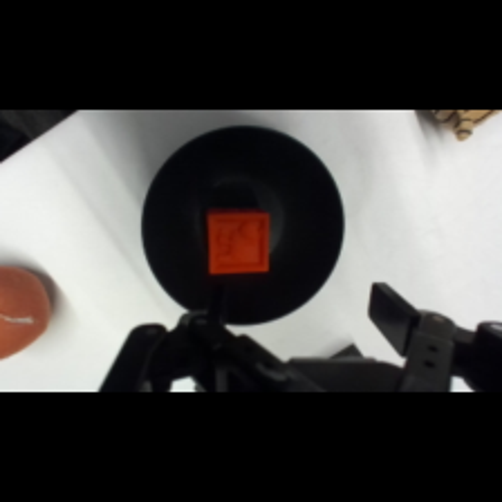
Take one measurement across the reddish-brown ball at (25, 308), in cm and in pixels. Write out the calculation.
Physical size ~ 7.3 cm
Opposite edges: (25, 270), (25, 346)
Apparent size = 346 - 270 = 76 px
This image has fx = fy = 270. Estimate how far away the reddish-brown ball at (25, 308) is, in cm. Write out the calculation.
Distance from the camera = focal length * physical size / apparent size = 270 * 7.3 / 76 = 25.9 cm
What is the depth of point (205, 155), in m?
0.24
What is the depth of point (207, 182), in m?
0.27
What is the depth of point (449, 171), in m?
0.29
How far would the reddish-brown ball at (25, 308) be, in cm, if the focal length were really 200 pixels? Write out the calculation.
Distance from the camera = focal length * physical size / apparent size = 200 * 7.3 / 76 = 19.2 cm
